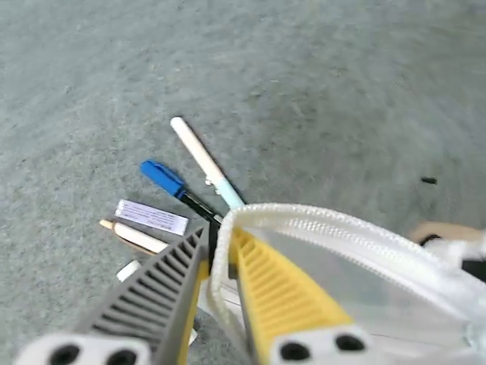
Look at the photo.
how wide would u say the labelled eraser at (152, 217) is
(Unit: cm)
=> 1.5 cm
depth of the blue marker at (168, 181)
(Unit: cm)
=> 28.3 cm
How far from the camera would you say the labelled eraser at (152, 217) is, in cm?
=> 28.3 cm
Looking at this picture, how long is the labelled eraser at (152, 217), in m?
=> 0.058 m
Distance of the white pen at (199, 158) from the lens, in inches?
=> 11.5 in
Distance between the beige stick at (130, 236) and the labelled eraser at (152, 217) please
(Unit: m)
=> 0.022 m
